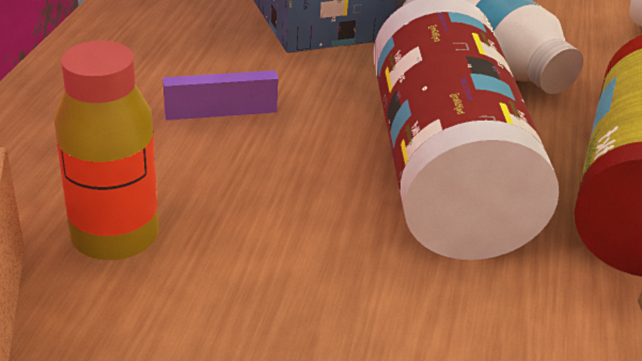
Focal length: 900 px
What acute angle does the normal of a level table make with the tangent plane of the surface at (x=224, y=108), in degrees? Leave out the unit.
0
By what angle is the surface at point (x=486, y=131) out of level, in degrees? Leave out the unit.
4
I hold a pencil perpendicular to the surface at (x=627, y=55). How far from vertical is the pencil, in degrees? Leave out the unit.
50
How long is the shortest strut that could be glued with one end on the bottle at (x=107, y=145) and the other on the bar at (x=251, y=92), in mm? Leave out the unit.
77
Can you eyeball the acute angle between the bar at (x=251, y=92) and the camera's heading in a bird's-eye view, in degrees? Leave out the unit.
75
